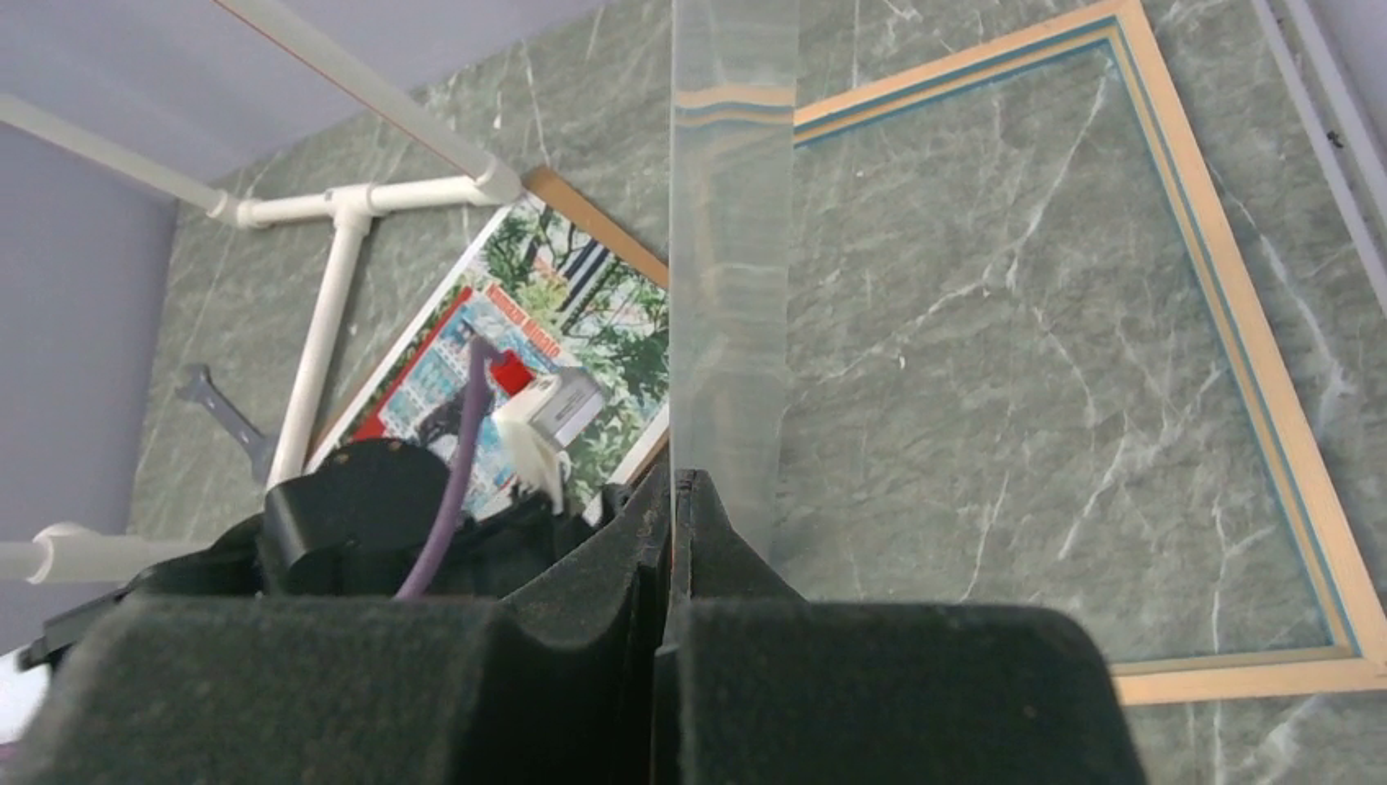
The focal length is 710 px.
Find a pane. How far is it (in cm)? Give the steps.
Pixel: (1023, 458)
Edges: (781, 493), (1217, 342)
Size in pixels = √((1217 − 781)² + (493 − 342)²) = 461 px
Real size ≈ 28.2 cm
Depth = focal length × real size / size in pixels = 710 × 28.2 / 461 = 43.4 cm
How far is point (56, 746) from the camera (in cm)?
3.0
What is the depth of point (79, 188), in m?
0.826
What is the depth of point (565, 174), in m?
0.652
